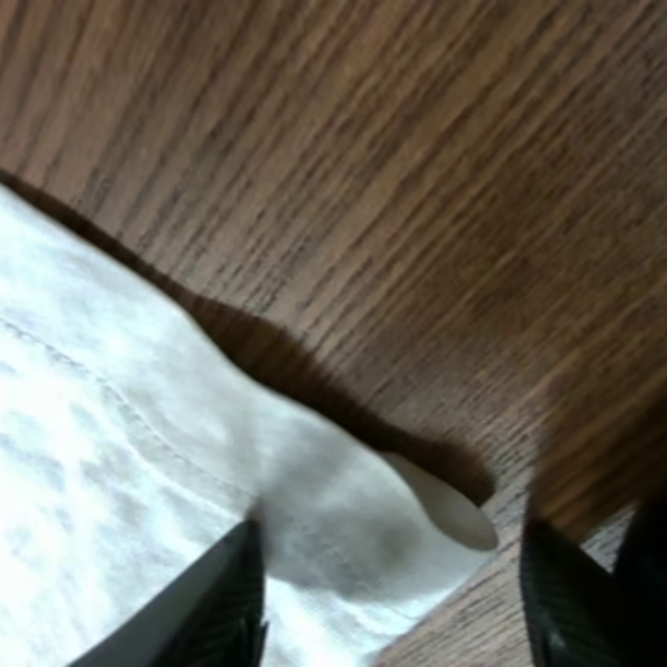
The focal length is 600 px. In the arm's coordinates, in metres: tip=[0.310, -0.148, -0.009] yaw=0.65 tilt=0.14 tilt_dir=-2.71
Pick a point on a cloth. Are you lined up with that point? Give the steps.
Cloth: at (54, 443)
Going straight down, the gripper lands at: (404, 552)
Gap right in the picture ≈ -0.062 m
Gap up in the picture ≈ 0.012 m
Picture right, in the arm's axes = (cos(yaw), sin(yaw)) = (cos(0.65), sin(0.65)) = (0.796, 0.605)
Picture up, in the arm's axes = (-sin(yaw), cos(yaw)) = (-0.605, 0.796)
Move = gap right * picture right + gap up * picture up = -0.062 * (0.796, 0.605) + 0.012 * (-0.605, 0.796) = (-0.057, -0.028) m
Target = tip + move = (0.310, -0.148) + (-0.057, -0.028) = (0.253, -0.176) m
Length of the move = sqrt((-0.057)^2 + (-0.028)^2) = 0.064 m
Lined up (within 0.02 m)? 0.064 >= 0.02, so no
